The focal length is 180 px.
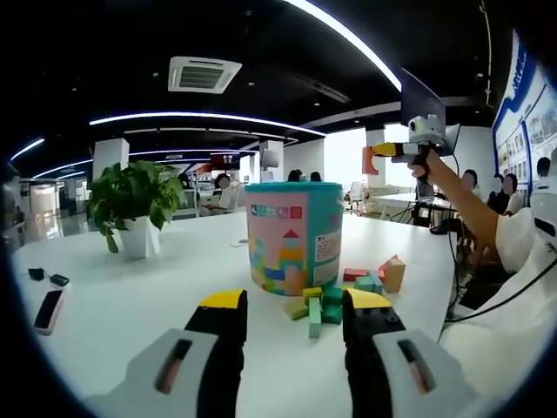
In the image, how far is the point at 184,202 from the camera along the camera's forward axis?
0.559 metres

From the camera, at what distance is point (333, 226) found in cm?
31.3

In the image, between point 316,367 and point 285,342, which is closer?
point 316,367

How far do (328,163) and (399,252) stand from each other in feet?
18.631

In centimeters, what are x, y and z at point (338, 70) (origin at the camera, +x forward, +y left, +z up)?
(242.8, -83.9, 245.5)

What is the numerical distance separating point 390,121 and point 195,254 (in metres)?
5.441

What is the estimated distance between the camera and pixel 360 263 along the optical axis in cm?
43.9

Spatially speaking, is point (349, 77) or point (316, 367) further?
point (349, 77)

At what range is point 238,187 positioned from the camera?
2623 mm

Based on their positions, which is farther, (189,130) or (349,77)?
(189,130)

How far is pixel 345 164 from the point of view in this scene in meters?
5.396

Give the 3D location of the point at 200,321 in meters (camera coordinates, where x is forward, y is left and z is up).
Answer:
(0.065, 0.041, -0.050)

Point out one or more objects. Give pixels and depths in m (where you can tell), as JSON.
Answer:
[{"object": "potted plant", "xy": [135, 205], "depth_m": 0.354}, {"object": "bucket", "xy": [294, 235], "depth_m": 0.295}, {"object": "phone", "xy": [48, 309]}]

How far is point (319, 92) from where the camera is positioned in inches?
130.46

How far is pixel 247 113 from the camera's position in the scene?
4273mm

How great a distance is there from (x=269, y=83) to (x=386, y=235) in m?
3.460

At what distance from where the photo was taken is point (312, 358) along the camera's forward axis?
0.566 feet

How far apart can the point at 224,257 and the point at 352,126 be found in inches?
226.74
